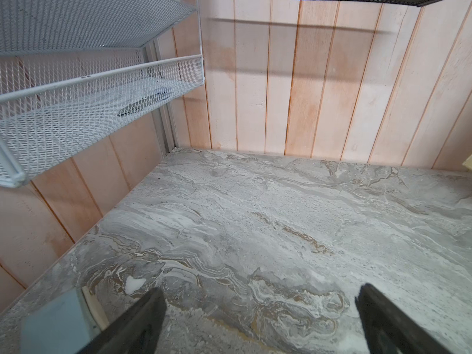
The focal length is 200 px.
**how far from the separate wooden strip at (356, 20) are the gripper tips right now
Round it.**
approx. 43 centimetres

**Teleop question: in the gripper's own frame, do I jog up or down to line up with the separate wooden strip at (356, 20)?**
up

